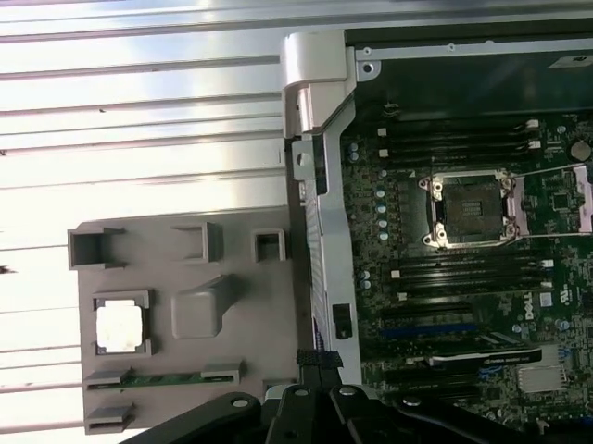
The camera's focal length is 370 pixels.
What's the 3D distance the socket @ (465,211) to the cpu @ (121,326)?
roughly 35.2 cm
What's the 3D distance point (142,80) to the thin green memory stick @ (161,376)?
roughly 30.3 cm
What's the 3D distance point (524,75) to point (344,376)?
roughly 25.1 cm
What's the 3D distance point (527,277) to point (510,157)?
roughly 12.1 cm
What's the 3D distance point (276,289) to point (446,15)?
roughly 34.3 cm
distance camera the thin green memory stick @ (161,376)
roughly 35.7 cm
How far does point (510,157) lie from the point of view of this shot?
roughly 36.3 cm
